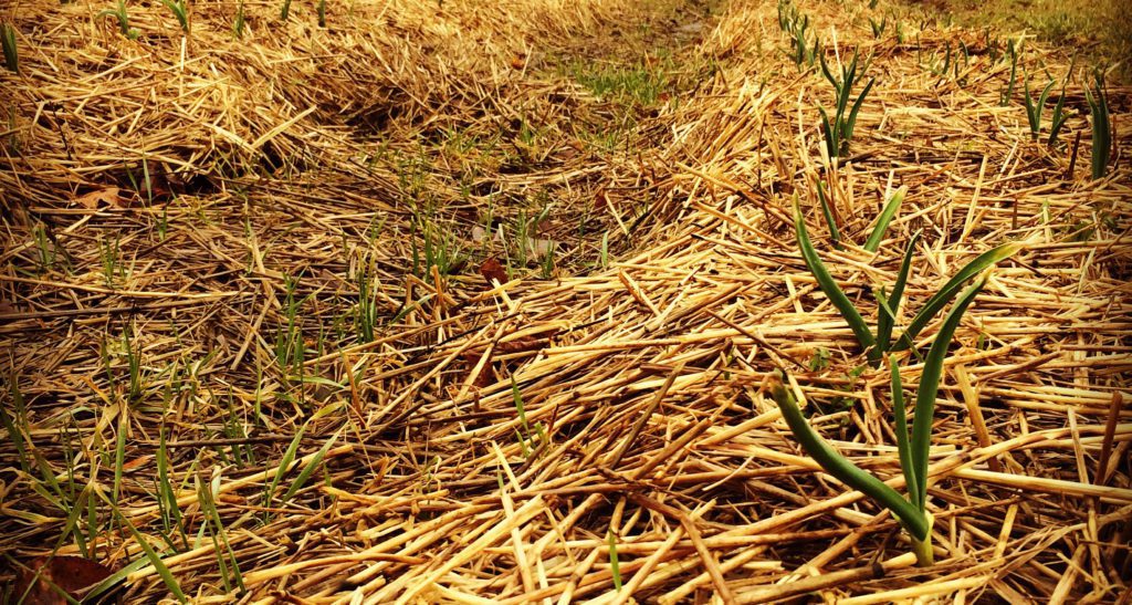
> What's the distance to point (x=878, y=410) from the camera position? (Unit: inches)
Around 21.8 inches.
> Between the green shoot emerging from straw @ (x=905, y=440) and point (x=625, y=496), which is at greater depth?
Point (x=625, y=496) lies farther out.
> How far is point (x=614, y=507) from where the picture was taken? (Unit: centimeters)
I'd say 53.2 centimeters.
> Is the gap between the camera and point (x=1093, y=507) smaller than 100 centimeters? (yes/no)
Yes.
